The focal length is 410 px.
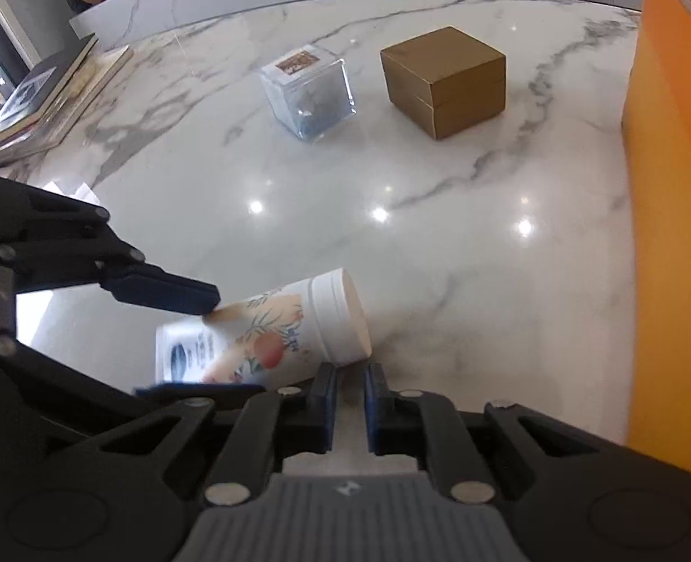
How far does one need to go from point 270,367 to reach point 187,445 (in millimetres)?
77

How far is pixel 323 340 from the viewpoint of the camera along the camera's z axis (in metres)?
0.143

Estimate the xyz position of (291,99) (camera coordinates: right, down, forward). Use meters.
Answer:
(-0.030, -0.099, 0.207)

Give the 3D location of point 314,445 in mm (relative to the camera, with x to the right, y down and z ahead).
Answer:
(-7, 37, 86)

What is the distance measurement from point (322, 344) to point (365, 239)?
0.198 feet

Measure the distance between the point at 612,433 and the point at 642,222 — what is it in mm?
89

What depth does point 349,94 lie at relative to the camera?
222 mm

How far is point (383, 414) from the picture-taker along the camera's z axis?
3.54 inches

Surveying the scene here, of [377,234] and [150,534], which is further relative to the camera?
[377,234]

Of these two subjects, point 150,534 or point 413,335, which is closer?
point 150,534

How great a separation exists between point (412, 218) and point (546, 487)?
14.5cm

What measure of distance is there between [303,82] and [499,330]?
0.526ft

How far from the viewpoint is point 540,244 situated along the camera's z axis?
0.529ft

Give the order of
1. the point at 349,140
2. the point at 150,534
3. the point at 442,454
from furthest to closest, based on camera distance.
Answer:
1. the point at 349,140
2. the point at 442,454
3. the point at 150,534

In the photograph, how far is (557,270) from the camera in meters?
0.154

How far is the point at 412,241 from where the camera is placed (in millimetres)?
178

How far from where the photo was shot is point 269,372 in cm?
14.5

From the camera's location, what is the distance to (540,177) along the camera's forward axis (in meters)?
0.178

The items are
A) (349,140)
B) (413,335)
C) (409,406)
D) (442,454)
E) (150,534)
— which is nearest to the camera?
(150,534)

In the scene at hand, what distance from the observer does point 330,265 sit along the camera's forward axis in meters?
0.182

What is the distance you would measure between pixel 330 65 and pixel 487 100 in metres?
0.087

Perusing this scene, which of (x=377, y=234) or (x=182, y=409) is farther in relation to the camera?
(x=377, y=234)

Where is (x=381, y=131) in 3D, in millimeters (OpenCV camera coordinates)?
(20, -84, 219)
